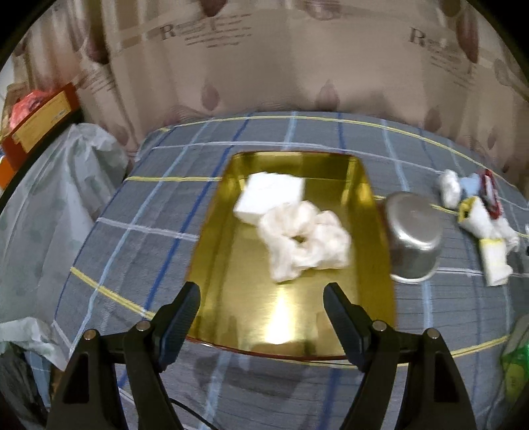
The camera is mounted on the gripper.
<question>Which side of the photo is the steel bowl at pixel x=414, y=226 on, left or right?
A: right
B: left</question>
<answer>A</answer>
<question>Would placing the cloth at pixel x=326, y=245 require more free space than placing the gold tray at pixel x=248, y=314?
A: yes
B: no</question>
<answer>B</answer>
